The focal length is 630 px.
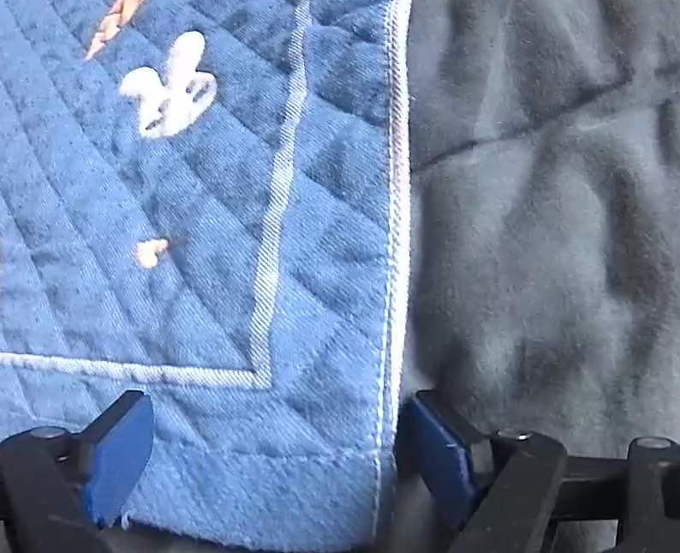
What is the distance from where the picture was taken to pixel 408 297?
16.2 cm

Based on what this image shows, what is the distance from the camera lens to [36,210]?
0.24m

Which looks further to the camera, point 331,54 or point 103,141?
point 103,141

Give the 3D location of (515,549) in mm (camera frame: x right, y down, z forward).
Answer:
(20, 30, 65)

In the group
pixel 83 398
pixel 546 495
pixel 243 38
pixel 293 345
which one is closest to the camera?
pixel 546 495

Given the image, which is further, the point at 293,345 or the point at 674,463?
the point at 293,345

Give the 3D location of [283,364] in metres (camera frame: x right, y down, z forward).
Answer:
(-0.014, 0.022, 0.159)

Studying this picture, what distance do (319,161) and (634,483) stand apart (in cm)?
13.3

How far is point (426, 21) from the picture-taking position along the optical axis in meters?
0.21

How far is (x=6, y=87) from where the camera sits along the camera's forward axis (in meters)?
0.30

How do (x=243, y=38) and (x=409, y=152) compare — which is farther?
(x=243, y=38)

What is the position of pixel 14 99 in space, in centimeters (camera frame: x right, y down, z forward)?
(-16.6, -9.0, 28.9)

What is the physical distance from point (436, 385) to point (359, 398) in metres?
0.02

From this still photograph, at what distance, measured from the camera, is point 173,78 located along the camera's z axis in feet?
0.80

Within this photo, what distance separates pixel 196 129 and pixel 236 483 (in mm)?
128

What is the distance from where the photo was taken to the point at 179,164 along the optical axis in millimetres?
218

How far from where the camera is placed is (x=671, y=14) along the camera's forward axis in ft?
0.55

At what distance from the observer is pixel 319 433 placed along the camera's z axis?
0.15 m

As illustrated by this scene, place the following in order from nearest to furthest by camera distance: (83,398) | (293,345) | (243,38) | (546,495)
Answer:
(546,495) → (293,345) → (83,398) → (243,38)

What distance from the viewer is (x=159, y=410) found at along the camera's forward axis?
0.17 m

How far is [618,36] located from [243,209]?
0.422ft

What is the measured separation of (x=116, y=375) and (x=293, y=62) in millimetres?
121

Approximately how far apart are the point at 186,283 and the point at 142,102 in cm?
10.0
